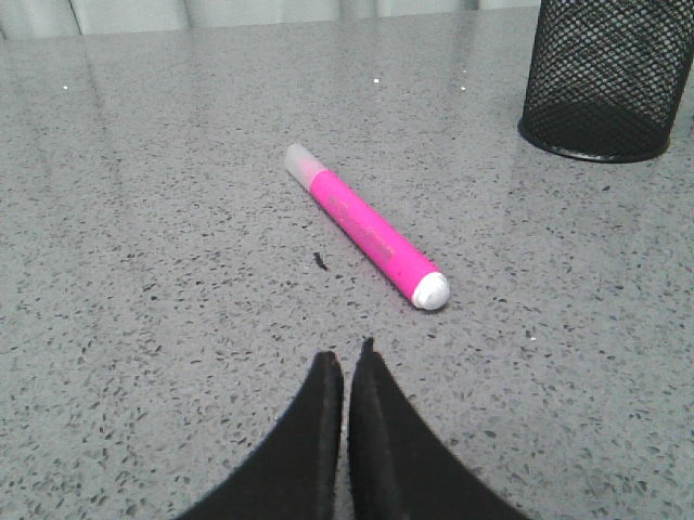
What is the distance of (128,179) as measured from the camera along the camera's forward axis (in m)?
0.287

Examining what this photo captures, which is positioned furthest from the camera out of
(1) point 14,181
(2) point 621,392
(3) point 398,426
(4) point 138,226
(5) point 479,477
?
(1) point 14,181

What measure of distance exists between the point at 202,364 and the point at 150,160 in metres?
0.165

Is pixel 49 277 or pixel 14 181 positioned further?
pixel 14 181

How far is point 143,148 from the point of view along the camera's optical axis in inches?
12.49

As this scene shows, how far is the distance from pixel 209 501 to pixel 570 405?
0.428 ft

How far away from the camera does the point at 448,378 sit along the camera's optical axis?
0.562ft

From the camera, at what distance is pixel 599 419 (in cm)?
15.8

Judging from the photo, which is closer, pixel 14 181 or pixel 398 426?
pixel 398 426

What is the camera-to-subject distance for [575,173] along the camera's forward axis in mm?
278

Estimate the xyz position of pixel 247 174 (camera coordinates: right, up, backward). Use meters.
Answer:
(-0.054, 0.034, -0.288)

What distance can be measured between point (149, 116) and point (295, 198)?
0.153m

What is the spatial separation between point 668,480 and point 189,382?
0.140 metres

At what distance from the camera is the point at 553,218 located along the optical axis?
24.5 cm

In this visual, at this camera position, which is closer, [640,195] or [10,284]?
[10,284]

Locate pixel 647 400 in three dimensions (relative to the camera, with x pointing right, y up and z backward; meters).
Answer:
(0.090, -0.049, -0.163)

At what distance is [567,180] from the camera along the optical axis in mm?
273

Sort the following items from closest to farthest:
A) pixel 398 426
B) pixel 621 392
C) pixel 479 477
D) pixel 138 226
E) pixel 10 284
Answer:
pixel 398 426, pixel 479 477, pixel 621 392, pixel 10 284, pixel 138 226

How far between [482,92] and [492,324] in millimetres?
237

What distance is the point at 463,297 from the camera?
20.3 cm

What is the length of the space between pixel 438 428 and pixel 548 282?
0.083 m

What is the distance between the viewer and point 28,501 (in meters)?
0.142

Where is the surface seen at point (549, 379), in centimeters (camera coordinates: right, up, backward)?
(6.4, -4.5, -17.0)
